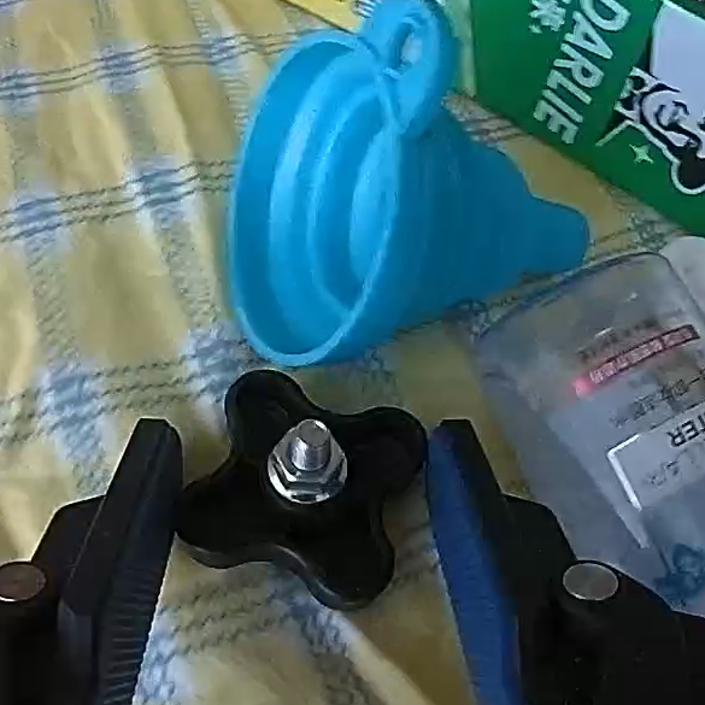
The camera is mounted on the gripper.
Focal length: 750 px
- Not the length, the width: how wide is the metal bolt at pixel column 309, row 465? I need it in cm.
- 1.2 centimetres
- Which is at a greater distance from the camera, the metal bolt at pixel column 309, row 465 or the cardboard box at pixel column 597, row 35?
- the cardboard box
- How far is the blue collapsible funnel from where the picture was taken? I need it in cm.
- 11.2 centimetres
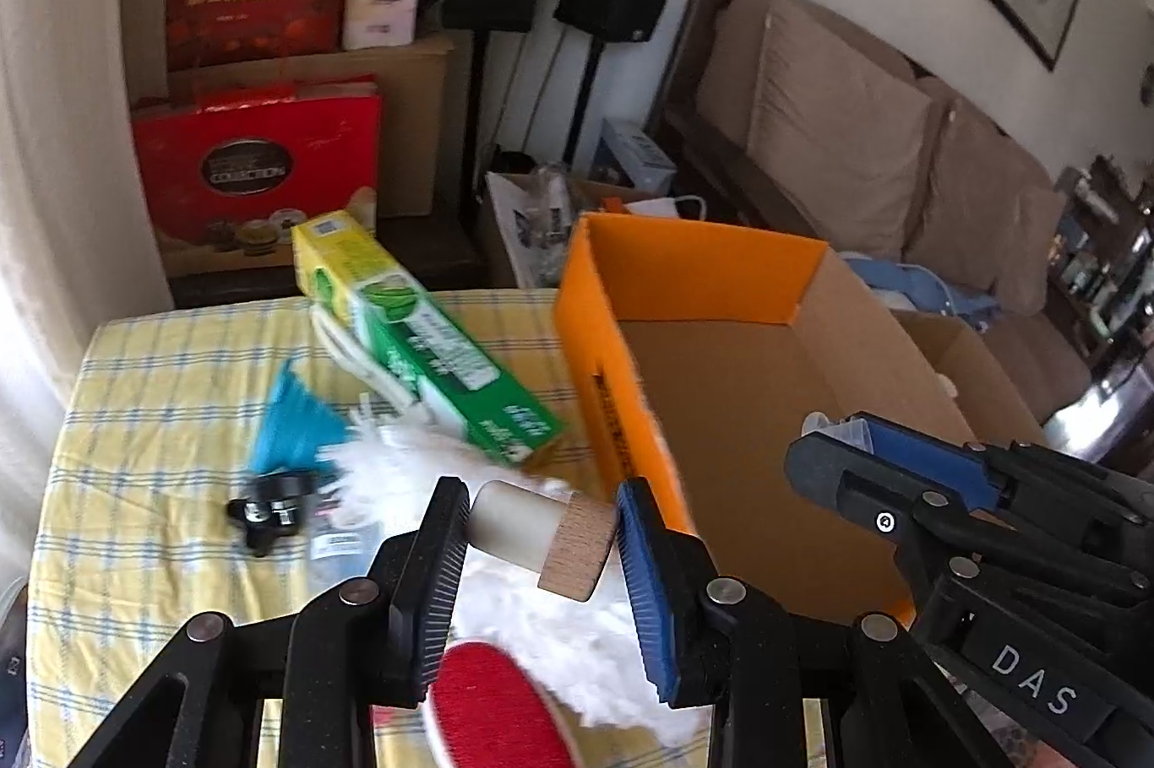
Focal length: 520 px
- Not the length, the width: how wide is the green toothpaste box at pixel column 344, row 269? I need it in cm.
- 4.6 centimetres
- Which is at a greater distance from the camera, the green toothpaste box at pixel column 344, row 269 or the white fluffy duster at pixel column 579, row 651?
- the green toothpaste box
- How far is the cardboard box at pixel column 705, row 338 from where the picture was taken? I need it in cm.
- 42.2 centimetres
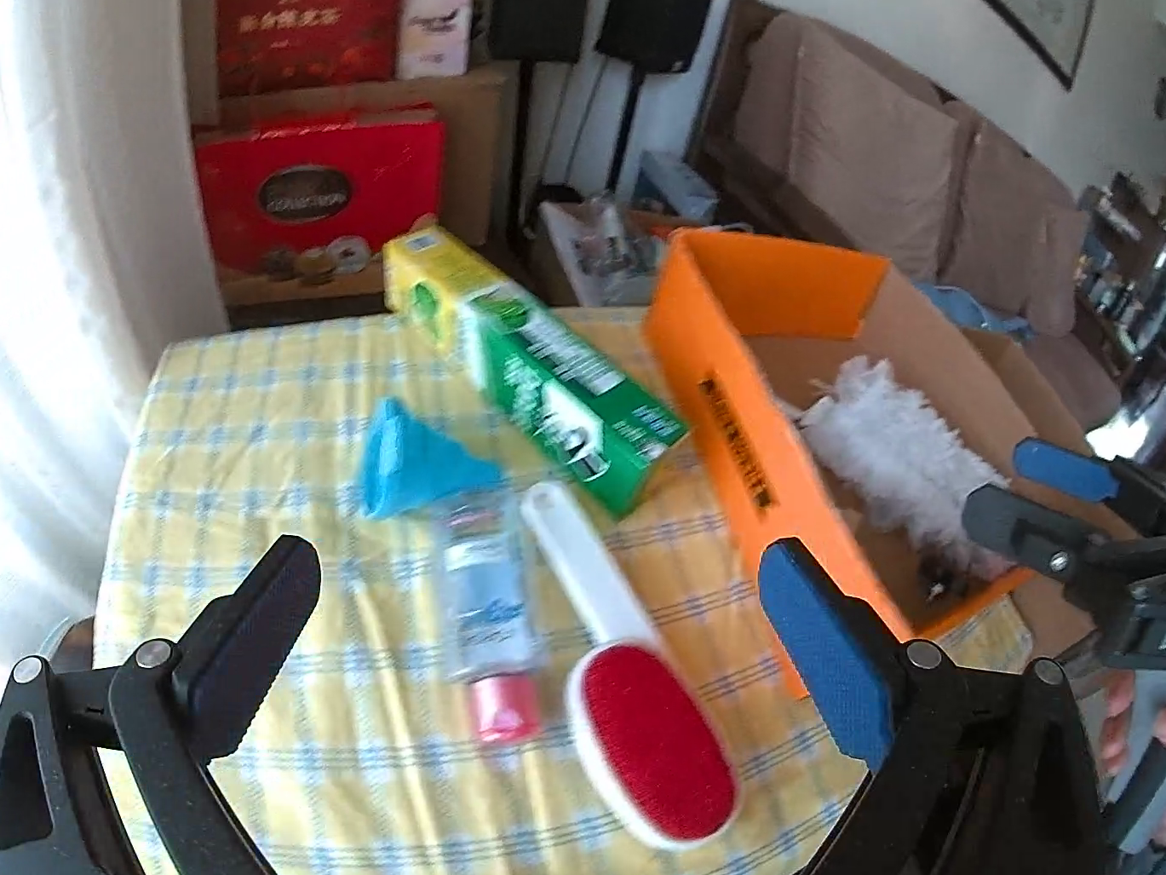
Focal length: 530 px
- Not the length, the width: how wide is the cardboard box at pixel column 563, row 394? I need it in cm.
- 6.6 centimetres
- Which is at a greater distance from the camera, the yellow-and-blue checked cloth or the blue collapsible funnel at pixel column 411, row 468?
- the blue collapsible funnel
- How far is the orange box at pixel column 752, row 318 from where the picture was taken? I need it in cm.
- 41.4 centimetres
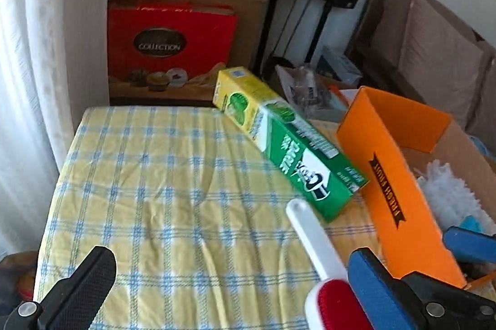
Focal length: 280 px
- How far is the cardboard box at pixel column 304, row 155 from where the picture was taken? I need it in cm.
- 29.6 centimetres
